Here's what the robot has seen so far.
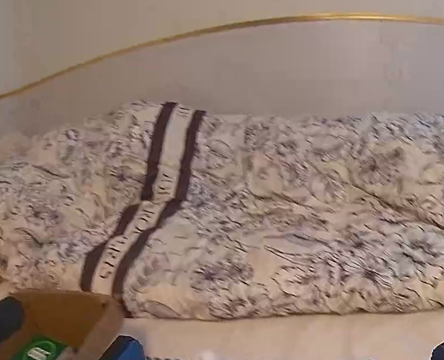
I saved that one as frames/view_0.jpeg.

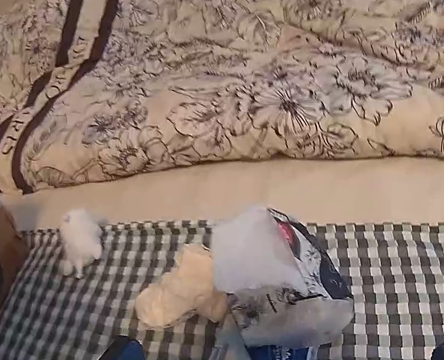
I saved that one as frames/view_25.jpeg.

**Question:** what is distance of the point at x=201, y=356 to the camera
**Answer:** 247 millimetres

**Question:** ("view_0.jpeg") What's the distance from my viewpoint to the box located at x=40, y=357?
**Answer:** 411 millimetres

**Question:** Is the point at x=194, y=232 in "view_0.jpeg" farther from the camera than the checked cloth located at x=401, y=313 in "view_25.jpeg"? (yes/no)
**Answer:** Yes

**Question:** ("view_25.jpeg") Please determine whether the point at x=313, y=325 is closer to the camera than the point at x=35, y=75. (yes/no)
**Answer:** Yes

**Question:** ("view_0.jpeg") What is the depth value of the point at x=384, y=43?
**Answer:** 1066 millimetres

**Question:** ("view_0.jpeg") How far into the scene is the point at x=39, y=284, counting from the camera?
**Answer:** 729 millimetres

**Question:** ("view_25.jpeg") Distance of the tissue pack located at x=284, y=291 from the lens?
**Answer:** 207 millimetres

